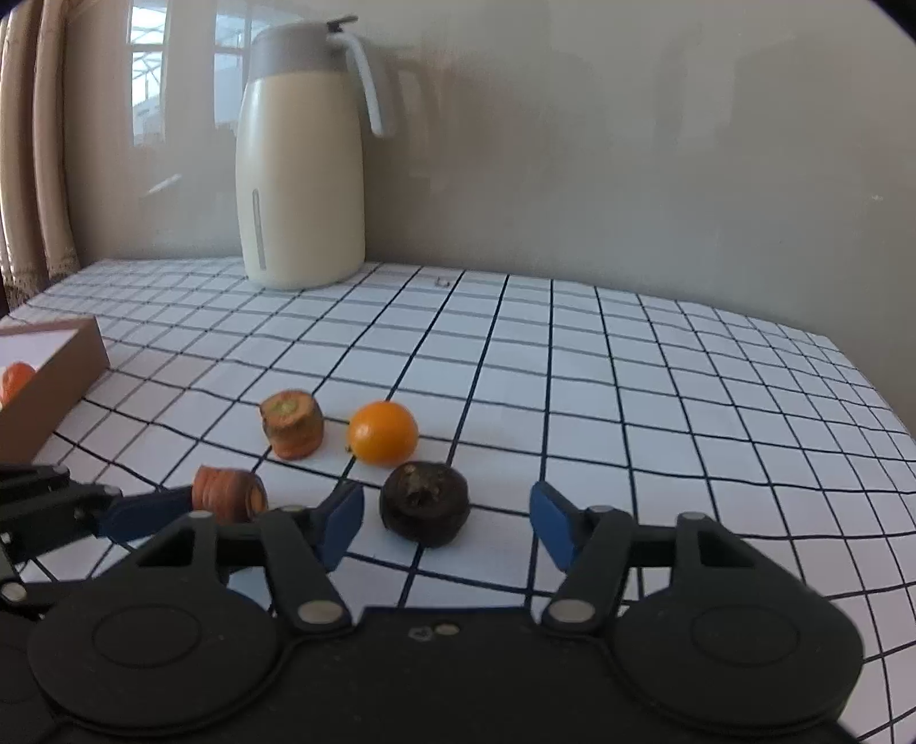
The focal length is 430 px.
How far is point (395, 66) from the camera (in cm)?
36.2
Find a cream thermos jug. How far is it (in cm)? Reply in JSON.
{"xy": [303, 166], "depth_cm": 33.7}
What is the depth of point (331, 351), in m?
0.31
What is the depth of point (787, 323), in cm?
40.7
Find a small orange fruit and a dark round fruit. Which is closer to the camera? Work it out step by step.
Small orange fruit: at (383, 431), depth ≈ 19.7 cm
Dark round fruit: at (423, 504), depth ≈ 16.6 cm
Compare the depths: 16.6 < 19.7
Closer to the camera: dark round fruit
